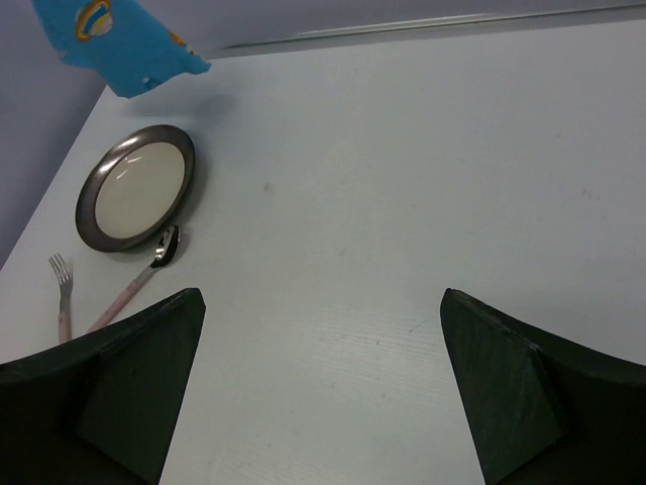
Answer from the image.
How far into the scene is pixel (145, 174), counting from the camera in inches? 25 in.
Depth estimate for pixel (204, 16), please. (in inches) 27 in.
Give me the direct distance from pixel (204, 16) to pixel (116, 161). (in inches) 12 in.
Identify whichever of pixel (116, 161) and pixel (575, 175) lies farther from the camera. Pixel (116, 161).
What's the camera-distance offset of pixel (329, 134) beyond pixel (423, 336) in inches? 6 in.
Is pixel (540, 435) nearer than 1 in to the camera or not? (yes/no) No.
